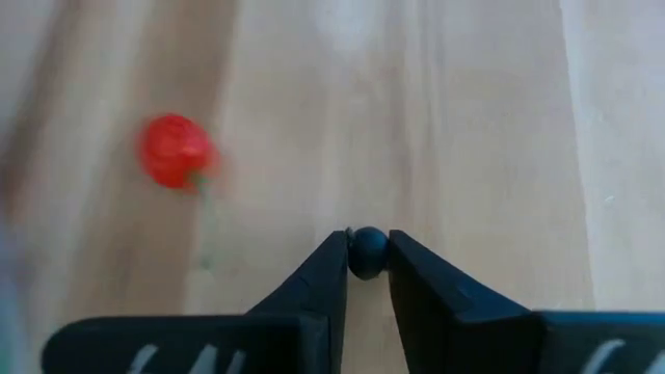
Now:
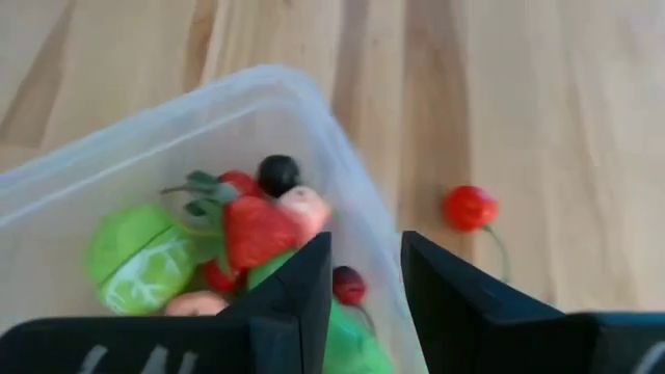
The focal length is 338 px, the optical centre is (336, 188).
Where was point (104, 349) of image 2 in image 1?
on the gripper
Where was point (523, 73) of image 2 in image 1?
out of view
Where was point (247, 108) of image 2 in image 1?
out of view
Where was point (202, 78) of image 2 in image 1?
out of view
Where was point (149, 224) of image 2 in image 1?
out of view
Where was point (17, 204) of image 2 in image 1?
out of view
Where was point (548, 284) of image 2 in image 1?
hidden
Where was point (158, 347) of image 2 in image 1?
on the gripper
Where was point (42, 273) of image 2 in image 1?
out of view
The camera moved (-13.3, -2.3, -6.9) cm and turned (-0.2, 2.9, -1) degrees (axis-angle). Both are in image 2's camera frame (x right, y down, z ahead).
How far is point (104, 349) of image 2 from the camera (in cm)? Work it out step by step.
In image 1: it moves with the camera, so can't triangulate
Depth by eye ≈ 3.6 cm
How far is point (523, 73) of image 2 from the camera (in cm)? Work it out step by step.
In image 1: out of view, so can't triangulate
Depth by eye ≈ 21.2 cm
